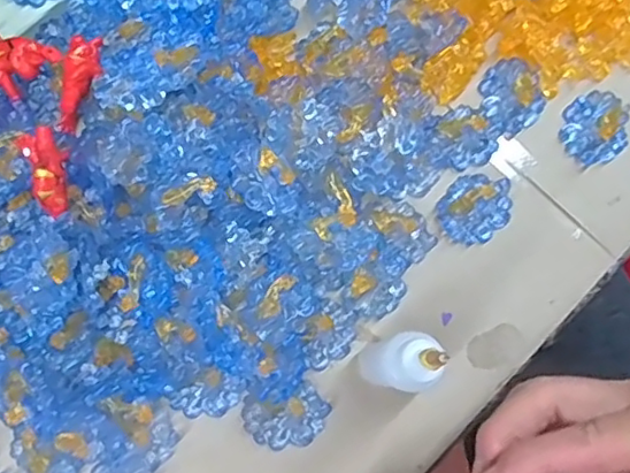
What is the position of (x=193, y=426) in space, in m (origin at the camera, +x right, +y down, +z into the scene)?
(-0.056, 0.087, 0.304)

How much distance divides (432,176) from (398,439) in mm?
124

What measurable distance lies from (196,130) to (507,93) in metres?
0.16

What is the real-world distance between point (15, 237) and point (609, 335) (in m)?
0.37

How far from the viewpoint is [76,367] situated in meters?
0.29

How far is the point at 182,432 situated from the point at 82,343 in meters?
0.06

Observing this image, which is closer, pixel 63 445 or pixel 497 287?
pixel 63 445

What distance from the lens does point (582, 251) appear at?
0.32m

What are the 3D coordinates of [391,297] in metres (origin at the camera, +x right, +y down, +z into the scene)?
(0.036, 0.028, 0.314)

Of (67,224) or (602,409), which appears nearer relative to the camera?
(602,409)

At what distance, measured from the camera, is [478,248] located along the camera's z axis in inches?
12.77

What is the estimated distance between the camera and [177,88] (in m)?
0.31

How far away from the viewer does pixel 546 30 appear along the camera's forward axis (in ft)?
1.09

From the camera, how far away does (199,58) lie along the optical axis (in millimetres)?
309

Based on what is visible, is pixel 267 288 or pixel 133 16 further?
pixel 133 16

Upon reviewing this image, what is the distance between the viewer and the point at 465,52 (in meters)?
0.33

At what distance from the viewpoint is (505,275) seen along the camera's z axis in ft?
1.06

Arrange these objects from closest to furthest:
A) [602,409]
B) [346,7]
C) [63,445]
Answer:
[602,409] → [63,445] → [346,7]

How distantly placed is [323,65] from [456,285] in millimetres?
125

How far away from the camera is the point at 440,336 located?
31.6cm

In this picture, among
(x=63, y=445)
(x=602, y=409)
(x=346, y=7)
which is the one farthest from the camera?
(x=346, y=7)

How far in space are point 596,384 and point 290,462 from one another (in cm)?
13.3

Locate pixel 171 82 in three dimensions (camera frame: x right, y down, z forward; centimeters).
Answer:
(-6.9, -7.4, 30.7)
